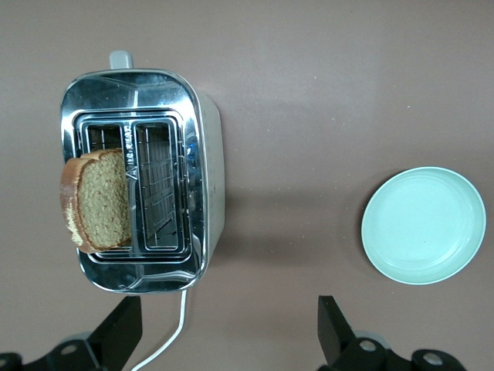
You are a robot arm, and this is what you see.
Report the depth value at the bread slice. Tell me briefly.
0.298 m.

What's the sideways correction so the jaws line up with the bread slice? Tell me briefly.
From here, 0.146 m left.

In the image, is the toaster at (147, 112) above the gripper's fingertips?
Yes.

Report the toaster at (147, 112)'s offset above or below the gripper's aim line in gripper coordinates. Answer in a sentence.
It's 0.128 m up.

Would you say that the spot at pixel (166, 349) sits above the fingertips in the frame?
No.

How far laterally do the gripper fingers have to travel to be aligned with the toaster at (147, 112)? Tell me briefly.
0.095 m left, more or less.

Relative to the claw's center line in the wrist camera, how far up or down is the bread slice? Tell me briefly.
Around 0.054 m up, I think.

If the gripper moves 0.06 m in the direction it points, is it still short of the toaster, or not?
yes

